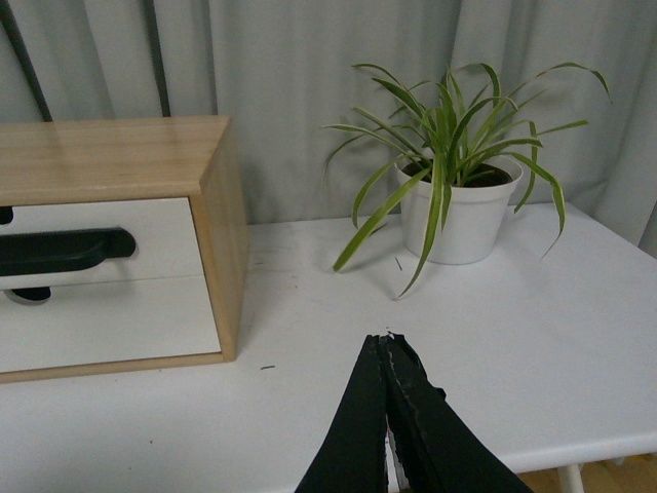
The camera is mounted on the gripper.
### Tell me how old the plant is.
I can't tell the plant's age from a photo.

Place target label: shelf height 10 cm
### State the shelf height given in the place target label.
10 cm

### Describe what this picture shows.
A white table in front of a pale curtain holds a potted plant with long green leaves and a wooden unit with white fronts, with a dark gripper at the bottom of the view.

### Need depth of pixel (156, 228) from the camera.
13.9 inches

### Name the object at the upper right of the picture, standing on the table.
A potted plant

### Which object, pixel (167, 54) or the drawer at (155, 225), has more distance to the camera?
Pixel (167, 54)

